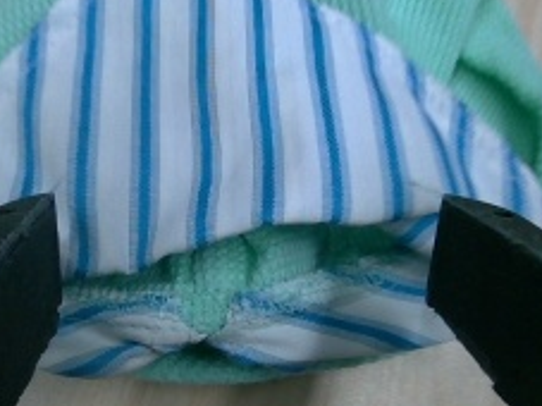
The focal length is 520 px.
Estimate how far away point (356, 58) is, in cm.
12.4
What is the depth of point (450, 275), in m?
0.09
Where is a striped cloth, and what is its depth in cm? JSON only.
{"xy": [213, 115], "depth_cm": 11.7}
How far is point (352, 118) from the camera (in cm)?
11.8
